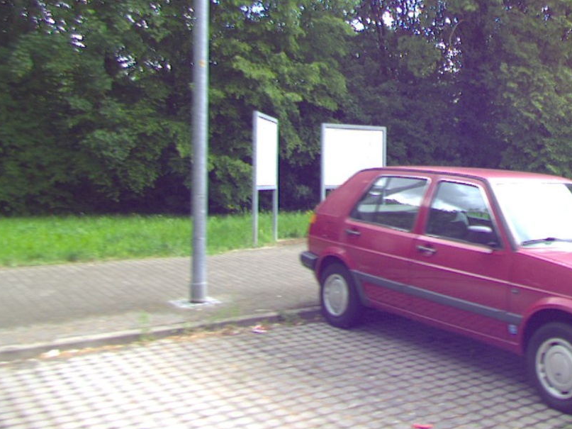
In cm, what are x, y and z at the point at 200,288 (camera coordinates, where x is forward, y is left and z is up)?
(681, 75, -65)

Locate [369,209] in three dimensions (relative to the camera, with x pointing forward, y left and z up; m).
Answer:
(6.73, -0.81, 0.05)

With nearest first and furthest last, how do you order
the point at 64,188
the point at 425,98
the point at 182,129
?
the point at 182,129
the point at 64,188
the point at 425,98

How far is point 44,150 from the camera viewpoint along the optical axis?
20.5 metres

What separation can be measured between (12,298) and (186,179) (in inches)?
586

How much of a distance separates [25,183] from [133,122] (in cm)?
414

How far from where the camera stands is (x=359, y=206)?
6610mm

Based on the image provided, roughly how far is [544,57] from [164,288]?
64.2 feet

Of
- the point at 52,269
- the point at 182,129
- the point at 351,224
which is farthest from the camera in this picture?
the point at 182,129

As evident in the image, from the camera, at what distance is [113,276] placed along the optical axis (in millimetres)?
8056

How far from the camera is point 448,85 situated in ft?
74.1

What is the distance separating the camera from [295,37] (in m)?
22.7

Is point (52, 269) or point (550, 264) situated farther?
point (52, 269)

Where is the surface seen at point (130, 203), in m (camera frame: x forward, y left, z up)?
(22.43, 4.50, 0.33)

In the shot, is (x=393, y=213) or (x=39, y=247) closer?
(x=393, y=213)

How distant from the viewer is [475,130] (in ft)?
79.7

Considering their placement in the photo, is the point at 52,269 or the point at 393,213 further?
the point at 52,269

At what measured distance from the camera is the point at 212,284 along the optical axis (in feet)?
24.9

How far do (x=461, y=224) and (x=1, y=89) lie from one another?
18.7 m

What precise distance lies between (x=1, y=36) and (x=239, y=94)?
34.2ft

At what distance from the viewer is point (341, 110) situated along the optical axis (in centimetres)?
2311

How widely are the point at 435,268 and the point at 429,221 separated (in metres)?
0.41

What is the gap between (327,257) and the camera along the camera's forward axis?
6586 mm
